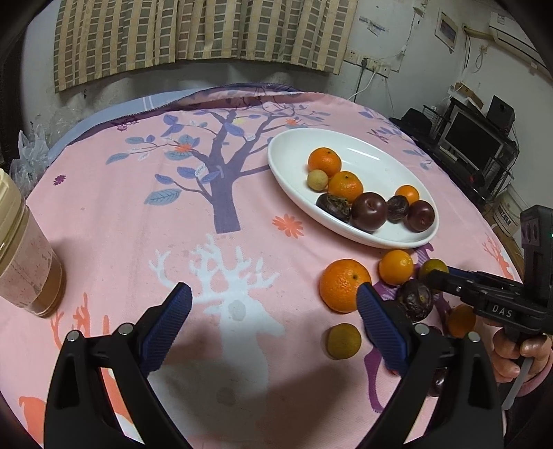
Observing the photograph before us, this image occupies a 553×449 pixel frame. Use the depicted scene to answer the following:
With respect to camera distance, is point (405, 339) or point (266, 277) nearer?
point (405, 339)

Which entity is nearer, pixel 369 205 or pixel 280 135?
pixel 369 205

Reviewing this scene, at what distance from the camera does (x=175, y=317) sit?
0.284ft

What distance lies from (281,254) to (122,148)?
305 millimetres

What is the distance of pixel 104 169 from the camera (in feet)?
0.741

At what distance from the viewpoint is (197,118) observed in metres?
0.354

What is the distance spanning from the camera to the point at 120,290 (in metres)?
0.136

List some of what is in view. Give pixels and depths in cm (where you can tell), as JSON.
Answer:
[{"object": "jar", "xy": [24, 248]}, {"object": "big orange", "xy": [340, 288], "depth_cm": 14.9}]

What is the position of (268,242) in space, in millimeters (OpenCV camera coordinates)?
(-5, 14, 194)

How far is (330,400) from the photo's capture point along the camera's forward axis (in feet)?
0.364

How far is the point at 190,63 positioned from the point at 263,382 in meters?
1.106

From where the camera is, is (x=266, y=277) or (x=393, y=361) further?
(x=266, y=277)

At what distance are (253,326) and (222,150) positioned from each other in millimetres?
246

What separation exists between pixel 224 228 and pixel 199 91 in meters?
0.352

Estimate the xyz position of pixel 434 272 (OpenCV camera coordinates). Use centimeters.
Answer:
(16.0, 4.5, 16.3)

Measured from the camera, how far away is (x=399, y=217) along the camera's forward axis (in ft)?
0.767

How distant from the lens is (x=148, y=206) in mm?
200

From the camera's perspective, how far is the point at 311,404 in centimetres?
10.8
